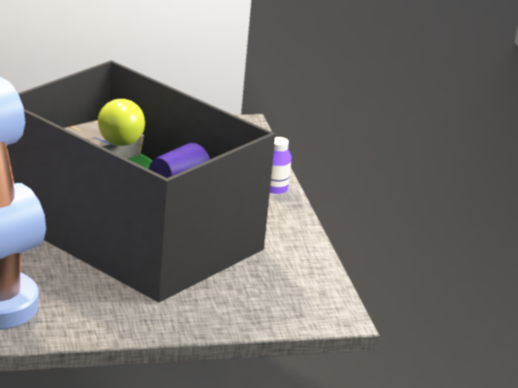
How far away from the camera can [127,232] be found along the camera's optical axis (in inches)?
108.30

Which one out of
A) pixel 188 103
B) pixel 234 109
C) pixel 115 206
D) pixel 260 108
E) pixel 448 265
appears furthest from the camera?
pixel 260 108

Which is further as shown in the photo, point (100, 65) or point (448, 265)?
point (448, 265)

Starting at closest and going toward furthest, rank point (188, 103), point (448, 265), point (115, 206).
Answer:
point (115, 206), point (188, 103), point (448, 265)

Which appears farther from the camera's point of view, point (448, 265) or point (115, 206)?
point (448, 265)

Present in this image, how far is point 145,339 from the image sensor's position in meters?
2.655

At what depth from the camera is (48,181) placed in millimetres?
2843

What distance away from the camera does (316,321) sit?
2.746 meters

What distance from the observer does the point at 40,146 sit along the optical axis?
9.276 ft

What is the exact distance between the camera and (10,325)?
104.11 inches

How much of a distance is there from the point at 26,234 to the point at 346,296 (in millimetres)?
547

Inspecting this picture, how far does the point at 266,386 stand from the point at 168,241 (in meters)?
1.080

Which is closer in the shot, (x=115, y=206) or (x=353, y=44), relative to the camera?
(x=115, y=206)

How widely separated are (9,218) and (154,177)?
0.774 feet

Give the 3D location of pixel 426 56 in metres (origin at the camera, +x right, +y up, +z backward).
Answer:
(0.525, 0.431, -5.425)

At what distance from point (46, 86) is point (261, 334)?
23.18 inches

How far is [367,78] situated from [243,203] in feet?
8.068

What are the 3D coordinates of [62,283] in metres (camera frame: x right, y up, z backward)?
(-0.316, -0.144, -2.782)

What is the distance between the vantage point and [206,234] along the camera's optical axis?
2786 mm

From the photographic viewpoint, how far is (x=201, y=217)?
2.757 m

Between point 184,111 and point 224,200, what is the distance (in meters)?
0.233

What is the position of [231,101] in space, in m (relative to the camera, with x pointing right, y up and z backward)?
(-0.059, 0.195, -3.626)

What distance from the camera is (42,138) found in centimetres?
281.8
